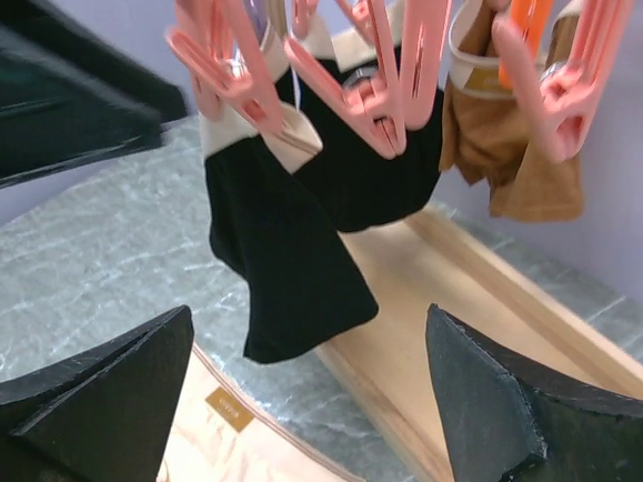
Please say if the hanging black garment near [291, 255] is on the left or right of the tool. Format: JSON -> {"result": "left"}
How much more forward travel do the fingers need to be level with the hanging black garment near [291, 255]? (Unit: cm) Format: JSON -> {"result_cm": 12.3}
